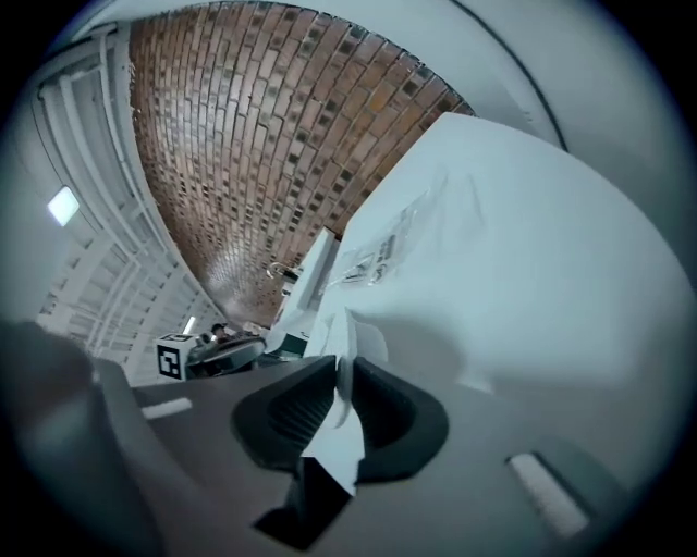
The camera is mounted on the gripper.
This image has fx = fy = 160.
Is pixel x=303, y=297 out past 200 cm from the camera?
a. No
b. Yes
a.
Next, the distance between pixel x=415, y=295 and pixel x=486, y=274.
a. 4.1 cm
b. 17.4 cm
c. 2.0 cm
d. 8.4 cm
d.
Say the depth of pixel x=486, y=274.
a. 25.5 cm
b. 12.2 cm
b.
pixel x=494, y=288 vs pixel x=196, y=310, which is further away
a. pixel x=196, y=310
b. pixel x=494, y=288
a.
Tell me how far it is between pixel x=196, y=310 and pixel x=254, y=281.
a. 734.8 cm
b. 342.0 cm
b.
Estimate how far from the lens pixel x=254, y=281 is.
a. 83.4 cm
b. 181.9 cm
c. 865.5 cm
d. 396.7 cm
b.
